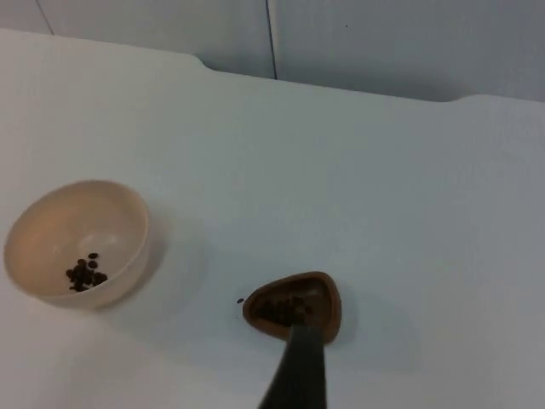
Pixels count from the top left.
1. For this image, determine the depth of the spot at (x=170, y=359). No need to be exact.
19 in, roughly.
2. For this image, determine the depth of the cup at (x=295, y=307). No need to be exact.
20 in, roughly.
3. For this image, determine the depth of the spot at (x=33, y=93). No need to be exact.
31 in, roughly.
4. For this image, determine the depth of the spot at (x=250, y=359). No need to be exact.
19 in, roughly.
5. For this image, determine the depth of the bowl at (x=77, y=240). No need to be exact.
23 in, roughly.
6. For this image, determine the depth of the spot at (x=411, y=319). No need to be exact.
20 in, roughly.
